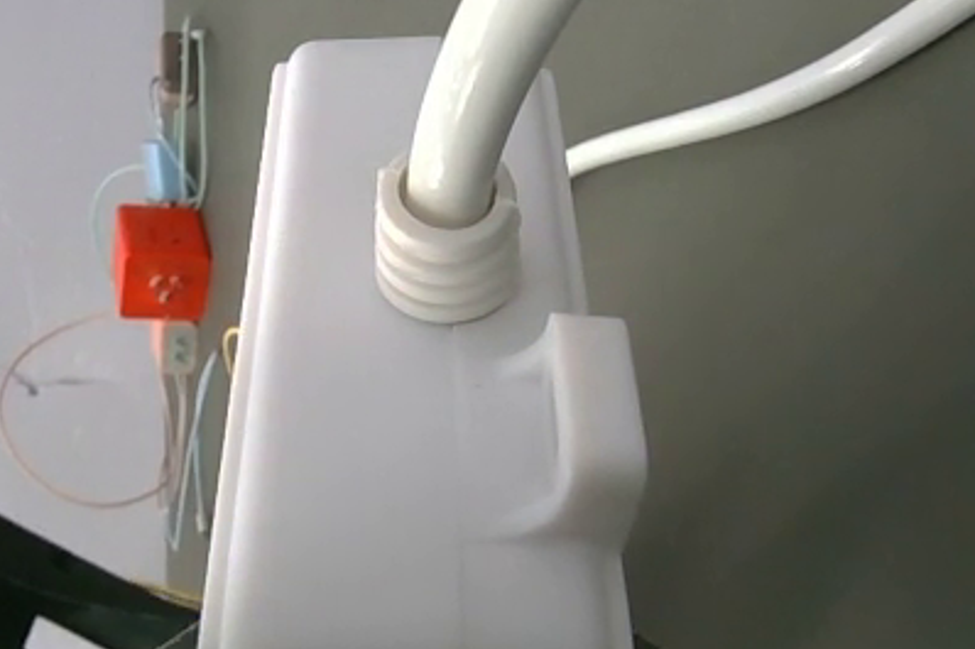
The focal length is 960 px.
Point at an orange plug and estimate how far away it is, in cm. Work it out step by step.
Location: (162, 246)
Opposite edges: (157, 319), (165, 207)
Span in pixels = sqrt((165 - 157)^2 + (319 - 207)^2) = 112 px
Real span ≈ 8.1 cm
Depth = focal length * real span / span in pixels = 960 * 8.1 / 112 = 69.4 cm
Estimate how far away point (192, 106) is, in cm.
71.1
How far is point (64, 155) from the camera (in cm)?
87.6
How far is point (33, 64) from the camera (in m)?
0.852
